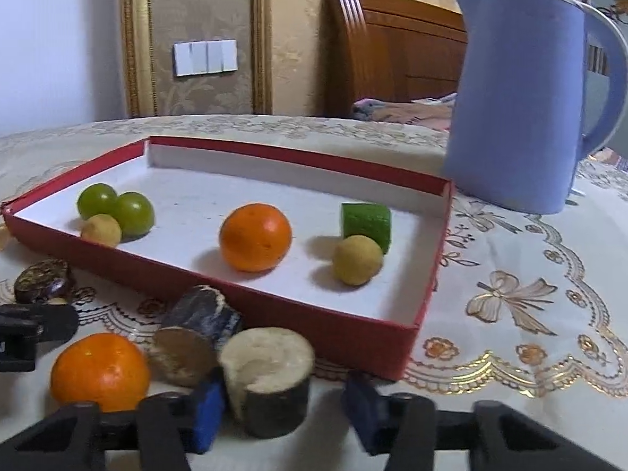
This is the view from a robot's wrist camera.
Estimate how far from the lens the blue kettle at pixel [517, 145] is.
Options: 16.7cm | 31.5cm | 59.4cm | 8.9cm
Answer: 31.5cm
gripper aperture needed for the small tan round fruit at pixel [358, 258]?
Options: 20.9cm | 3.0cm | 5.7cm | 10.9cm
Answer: 3.0cm
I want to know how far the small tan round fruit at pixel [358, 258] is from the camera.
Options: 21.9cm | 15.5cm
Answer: 21.9cm
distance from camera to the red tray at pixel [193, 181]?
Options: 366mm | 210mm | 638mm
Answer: 366mm
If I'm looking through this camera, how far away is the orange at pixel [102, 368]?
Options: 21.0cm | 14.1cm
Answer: 14.1cm
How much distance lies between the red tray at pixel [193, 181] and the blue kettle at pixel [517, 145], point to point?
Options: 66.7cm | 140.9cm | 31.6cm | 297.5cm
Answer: 31.6cm
